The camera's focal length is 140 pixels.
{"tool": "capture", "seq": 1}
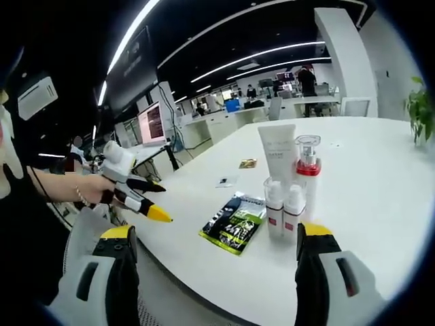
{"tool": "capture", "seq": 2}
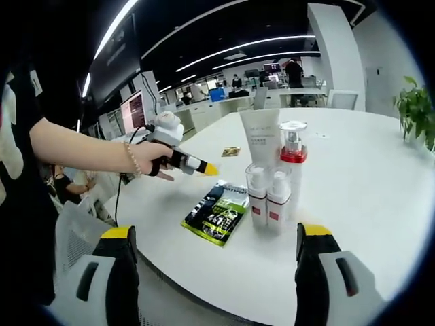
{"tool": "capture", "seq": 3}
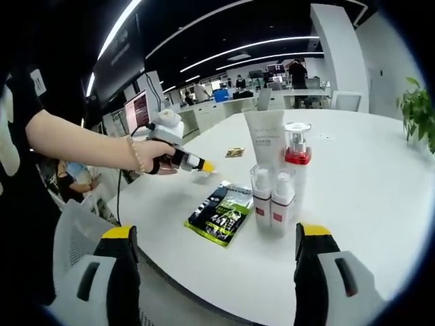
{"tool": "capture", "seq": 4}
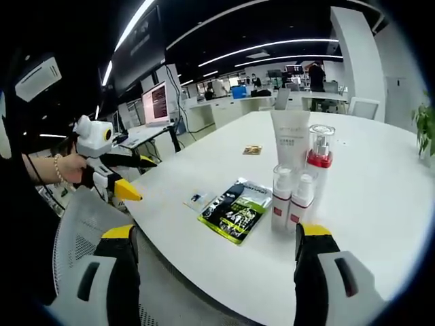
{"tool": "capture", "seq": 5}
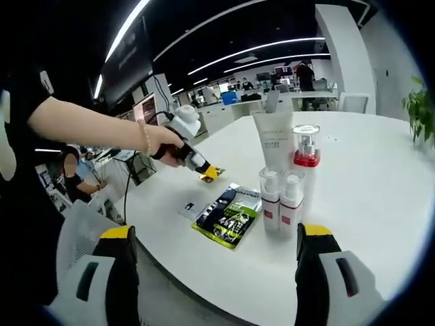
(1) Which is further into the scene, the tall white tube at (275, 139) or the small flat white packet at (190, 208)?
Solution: The small flat white packet
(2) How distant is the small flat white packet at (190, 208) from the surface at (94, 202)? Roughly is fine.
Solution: Approx. 1412 mm
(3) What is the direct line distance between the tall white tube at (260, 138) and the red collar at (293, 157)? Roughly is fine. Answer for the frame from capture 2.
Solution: Approx. 57 mm
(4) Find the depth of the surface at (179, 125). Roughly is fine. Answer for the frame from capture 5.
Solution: Approx. 316 mm
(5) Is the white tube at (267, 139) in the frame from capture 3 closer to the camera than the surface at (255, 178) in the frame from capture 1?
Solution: Yep
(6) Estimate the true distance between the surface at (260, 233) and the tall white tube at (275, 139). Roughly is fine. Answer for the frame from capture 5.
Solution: Approx. 164 mm
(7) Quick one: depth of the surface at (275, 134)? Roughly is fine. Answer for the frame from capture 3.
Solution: Approx. 191 mm
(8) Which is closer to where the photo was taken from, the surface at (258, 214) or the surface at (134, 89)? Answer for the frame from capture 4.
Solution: The surface at (258, 214)
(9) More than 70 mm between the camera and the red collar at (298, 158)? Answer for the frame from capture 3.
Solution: Yep
